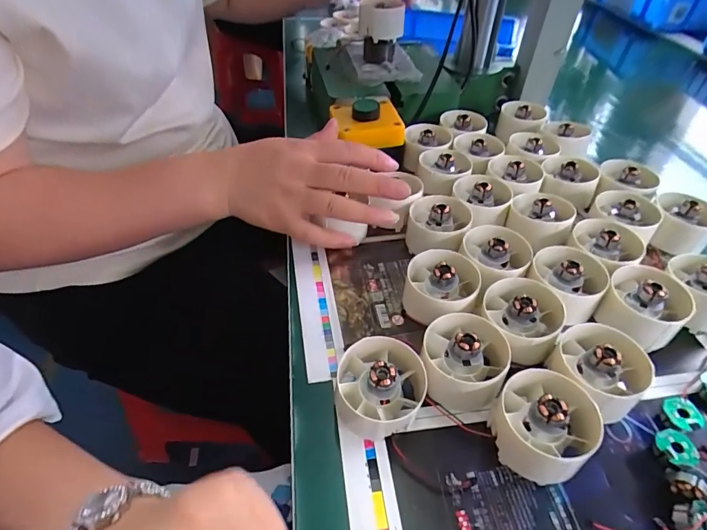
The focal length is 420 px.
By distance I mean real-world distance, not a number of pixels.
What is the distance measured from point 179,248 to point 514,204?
385 millimetres

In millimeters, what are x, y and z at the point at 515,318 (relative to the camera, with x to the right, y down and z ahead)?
(108, 36, 281)

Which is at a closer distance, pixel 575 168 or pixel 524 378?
pixel 524 378

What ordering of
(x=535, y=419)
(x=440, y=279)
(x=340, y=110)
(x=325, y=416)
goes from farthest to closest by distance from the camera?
(x=340, y=110), (x=440, y=279), (x=325, y=416), (x=535, y=419)

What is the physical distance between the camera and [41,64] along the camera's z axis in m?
0.34

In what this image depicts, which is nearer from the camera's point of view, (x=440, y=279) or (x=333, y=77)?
(x=440, y=279)

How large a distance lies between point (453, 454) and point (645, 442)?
0.12m

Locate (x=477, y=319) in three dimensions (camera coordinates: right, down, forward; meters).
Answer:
(0.079, 0.035, 0.270)

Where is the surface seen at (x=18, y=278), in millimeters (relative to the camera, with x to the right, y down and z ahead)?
(-370, 15, 467)

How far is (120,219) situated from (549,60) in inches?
19.66

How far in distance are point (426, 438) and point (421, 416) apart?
1.3cm

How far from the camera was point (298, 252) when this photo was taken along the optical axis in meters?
0.36

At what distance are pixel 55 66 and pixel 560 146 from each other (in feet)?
1.52

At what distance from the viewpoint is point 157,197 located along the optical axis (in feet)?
1.14

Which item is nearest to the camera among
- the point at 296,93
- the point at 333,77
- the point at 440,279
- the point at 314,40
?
the point at 440,279

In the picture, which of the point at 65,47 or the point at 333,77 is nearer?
the point at 65,47

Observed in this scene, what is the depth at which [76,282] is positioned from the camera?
478mm

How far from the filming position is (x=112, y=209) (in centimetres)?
34.9

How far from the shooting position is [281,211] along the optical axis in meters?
0.34

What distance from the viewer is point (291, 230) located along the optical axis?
346 mm

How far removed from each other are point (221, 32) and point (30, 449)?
1823 mm

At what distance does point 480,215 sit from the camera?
14.34 inches

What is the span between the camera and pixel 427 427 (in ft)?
0.85
